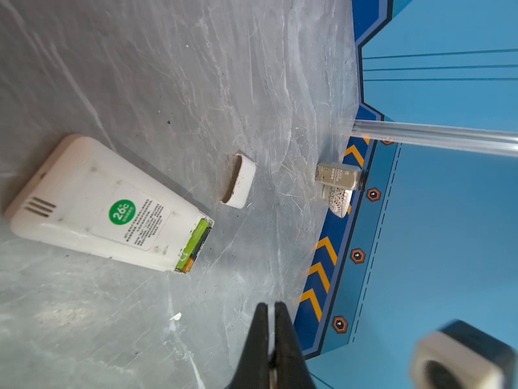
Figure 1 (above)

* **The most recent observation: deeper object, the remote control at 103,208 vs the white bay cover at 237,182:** The white bay cover
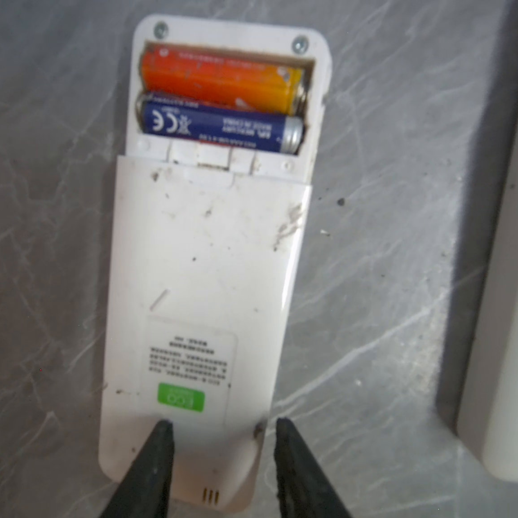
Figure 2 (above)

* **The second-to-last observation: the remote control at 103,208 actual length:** 0.12 metres
